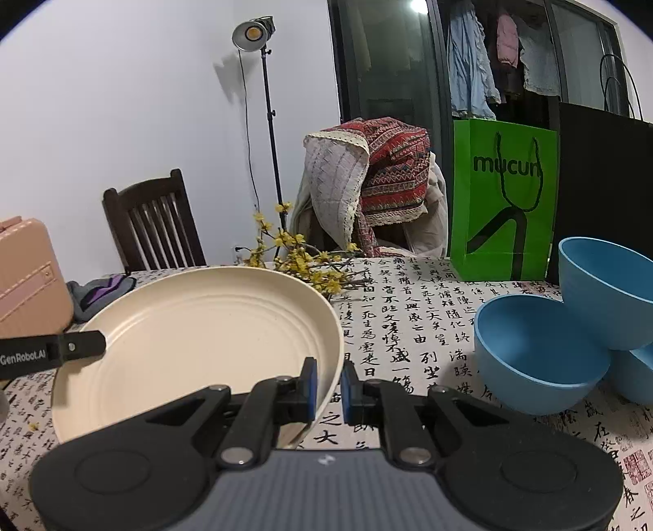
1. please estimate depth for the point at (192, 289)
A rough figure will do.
The estimated depth of the point at (192, 289) from the camera is 9 inches.
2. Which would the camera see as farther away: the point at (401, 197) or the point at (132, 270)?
Of the point at (401, 197) and the point at (132, 270), the one with the larger depth is the point at (401, 197).
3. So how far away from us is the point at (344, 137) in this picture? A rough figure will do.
Along the camera's viewing axis, the point at (344, 137) is 37 inches out.
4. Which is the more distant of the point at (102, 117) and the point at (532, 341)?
Comparing the point at (102, 117) with the point at (532, 341), the object at greater depth is the point at (102, 117).
